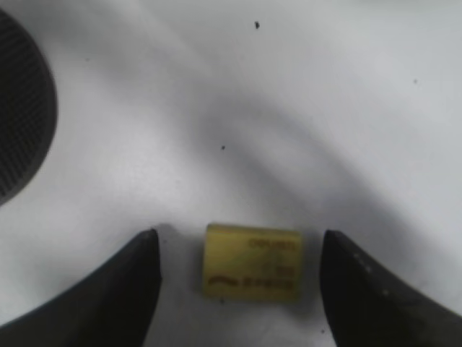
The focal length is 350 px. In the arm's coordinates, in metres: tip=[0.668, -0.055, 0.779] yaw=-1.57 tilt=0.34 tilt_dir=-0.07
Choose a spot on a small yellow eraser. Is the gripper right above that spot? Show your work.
Small yellow eraser: pixel (250, 262)
Spot straight below the gripper: (239, 264)
Offset right in the image: about 0.004 m
Offset up in the image: about 0.002 m
Image right, in the arm's axes = (cos(yaw), sin(yaw)) = (cos(-1.57), sin(-1.57)) = (0.001, -1.000)
Image up, in the arm's axes = (-sin(yaw), cos(yaw)) = (1.000, 0.001)
Move = offset right * image right + offset up * image up = 0.004 * (0.001, -1.000) + 0.002 * (1.000, 0.001) = (0.002, -0.004) m
New position = tip + move = (0.668, -0.055) + (0.002, -0.004) = (0.670, -0.059) m
Length of the move = sqrt(0.002^2 + (-0.004)^2) = 0.004 m
Lined up (within 0.02 m)? 0.004 < 0.02, so yes
